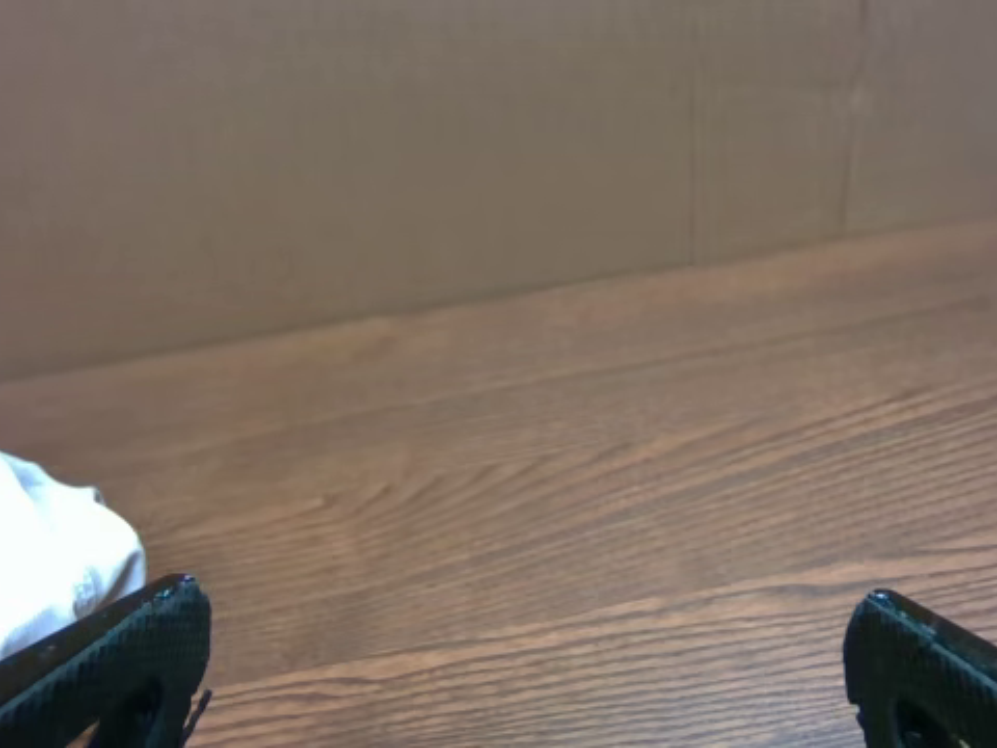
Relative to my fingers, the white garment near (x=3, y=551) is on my left.
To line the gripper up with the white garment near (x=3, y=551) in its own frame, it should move 20 centimetres to the left and 10 centimetres down.
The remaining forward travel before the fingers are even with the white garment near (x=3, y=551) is 13 centimetres.
